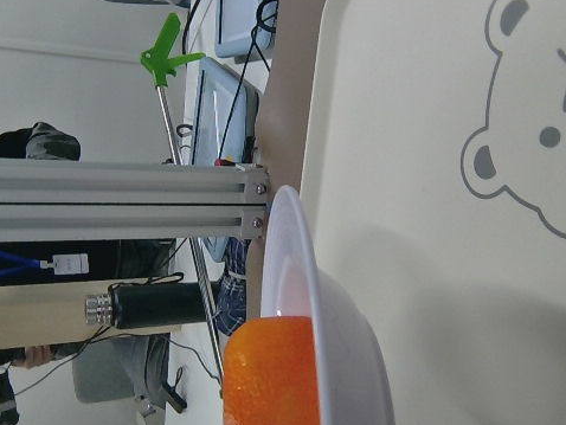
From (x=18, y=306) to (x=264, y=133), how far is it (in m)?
0.785

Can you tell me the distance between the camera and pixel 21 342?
3.535ft

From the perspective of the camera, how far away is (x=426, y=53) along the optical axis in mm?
311

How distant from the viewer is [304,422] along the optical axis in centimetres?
19.0

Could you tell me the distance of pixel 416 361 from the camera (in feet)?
1.049

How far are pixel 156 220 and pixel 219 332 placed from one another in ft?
1.470

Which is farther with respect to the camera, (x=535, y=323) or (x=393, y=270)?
(x=393, y=270)

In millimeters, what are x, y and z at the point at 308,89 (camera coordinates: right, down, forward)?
(21, -100, 442)

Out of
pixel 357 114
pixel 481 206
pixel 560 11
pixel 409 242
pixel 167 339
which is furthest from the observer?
pixel 167 339

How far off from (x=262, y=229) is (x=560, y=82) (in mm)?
326

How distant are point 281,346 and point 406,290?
0.149m

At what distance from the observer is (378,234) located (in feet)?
1.161

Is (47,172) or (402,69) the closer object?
(402,69)

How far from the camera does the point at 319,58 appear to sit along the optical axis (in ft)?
1.327

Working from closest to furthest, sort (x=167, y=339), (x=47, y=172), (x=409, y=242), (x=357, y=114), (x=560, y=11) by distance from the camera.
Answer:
(x=560, y=11) < (x=409, y=242) < (x=357, y=114) < (x=47, y=172) < (x=167, y=339)

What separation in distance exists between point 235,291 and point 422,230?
507mm

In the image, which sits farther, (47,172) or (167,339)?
(167,339)

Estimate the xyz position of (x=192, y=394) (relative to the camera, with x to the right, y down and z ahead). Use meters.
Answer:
(-0.190, 0.383, 1.152)

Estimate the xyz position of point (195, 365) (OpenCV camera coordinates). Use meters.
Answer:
(-0.179, 0.314, 1.129)

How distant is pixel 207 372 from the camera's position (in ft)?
3.441

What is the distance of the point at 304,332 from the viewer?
0.202 meters

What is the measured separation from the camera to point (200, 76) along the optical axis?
37.86 inches

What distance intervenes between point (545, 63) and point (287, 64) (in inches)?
10.68
